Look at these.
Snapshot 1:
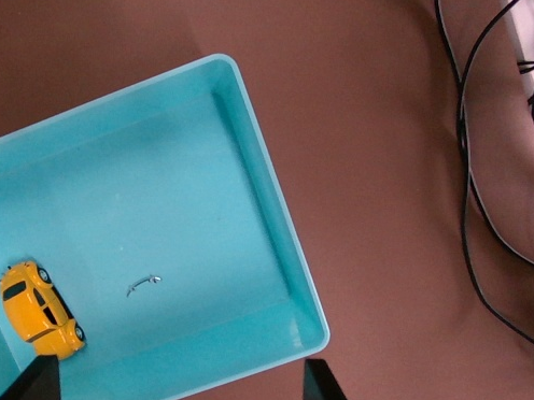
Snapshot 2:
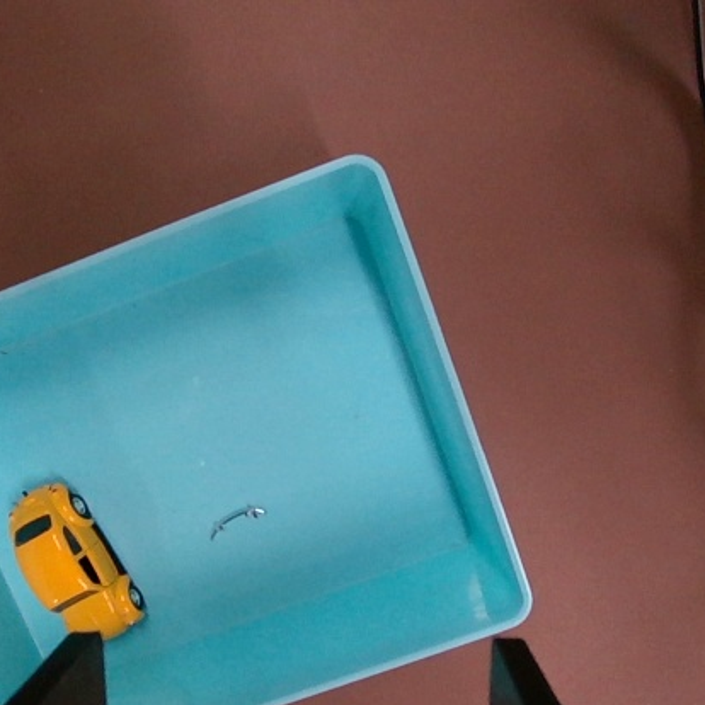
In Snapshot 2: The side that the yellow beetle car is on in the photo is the left.
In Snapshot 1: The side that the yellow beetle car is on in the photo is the left.
